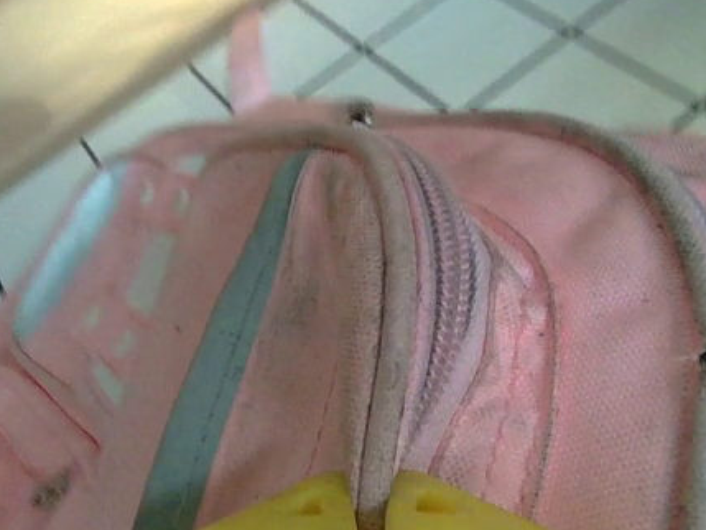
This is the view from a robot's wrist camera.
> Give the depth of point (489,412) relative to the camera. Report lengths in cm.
11.5 cm
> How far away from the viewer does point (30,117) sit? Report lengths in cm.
49.1 cm
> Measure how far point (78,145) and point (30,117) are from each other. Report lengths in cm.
4.4 cm
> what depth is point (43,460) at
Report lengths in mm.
300 mm
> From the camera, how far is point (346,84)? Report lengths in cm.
45.5 cm
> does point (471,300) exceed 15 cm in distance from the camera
no
